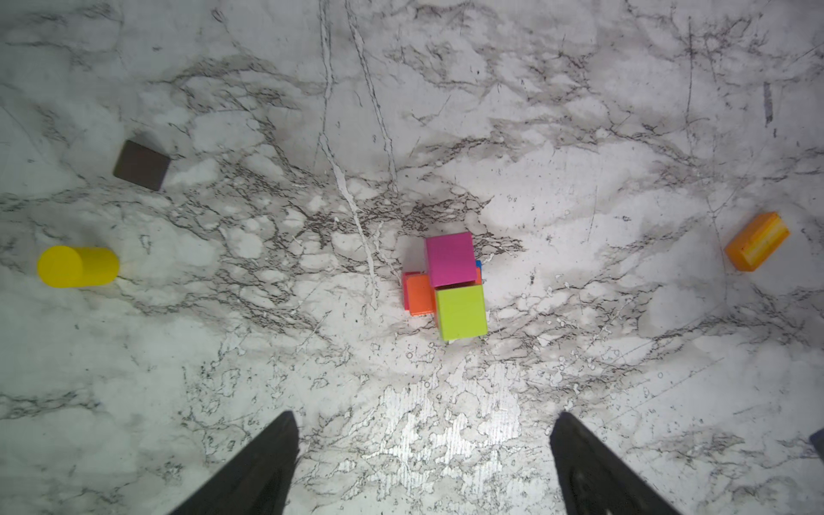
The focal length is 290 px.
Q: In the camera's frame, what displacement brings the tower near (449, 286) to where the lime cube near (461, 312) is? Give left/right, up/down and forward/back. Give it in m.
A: right by 0.007 m / down by 0.015 m / back by 0.006 m
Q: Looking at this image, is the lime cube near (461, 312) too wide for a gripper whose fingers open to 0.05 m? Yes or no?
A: no
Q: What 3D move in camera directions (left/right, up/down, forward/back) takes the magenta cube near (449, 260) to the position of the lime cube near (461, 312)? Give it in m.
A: right by 0.007 m / down by 0.031 m / forward by 0.000 m
